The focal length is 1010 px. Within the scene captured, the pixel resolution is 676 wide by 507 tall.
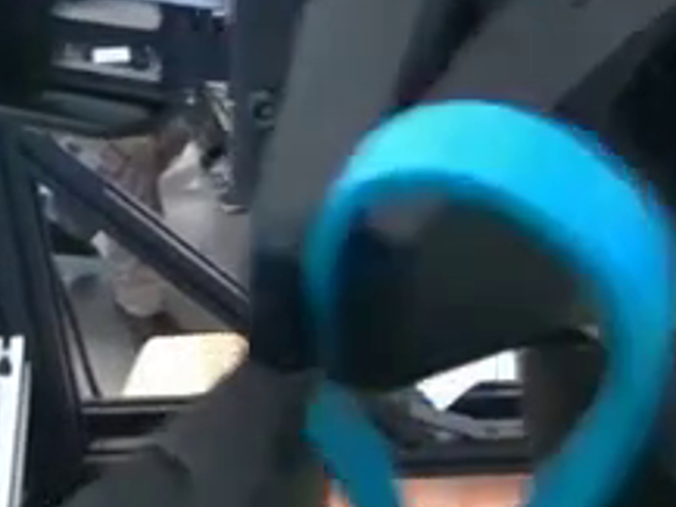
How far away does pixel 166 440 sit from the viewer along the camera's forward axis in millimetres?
75

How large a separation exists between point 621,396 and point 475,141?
2.1 cm

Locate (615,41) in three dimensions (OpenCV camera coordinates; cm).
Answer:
(2.4, -1.9, 8.7)

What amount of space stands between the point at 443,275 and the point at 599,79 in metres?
0.026

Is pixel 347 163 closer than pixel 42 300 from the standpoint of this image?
Yes

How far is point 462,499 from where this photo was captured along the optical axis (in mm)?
595

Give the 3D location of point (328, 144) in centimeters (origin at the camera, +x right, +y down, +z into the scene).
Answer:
(-0.1, -0.8, 7.8)

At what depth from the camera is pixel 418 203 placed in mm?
68

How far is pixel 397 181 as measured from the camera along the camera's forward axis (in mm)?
66

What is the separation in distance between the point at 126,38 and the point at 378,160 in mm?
107

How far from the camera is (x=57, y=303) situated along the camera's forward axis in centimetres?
61.1

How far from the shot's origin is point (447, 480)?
24.05 inches

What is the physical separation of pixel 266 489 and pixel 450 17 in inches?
2.15

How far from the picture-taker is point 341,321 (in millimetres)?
71

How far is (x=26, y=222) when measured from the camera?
56.8cm

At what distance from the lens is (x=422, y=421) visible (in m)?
0.623

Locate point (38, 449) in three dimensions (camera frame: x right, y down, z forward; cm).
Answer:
(-17.8, 11.6, 61.2)
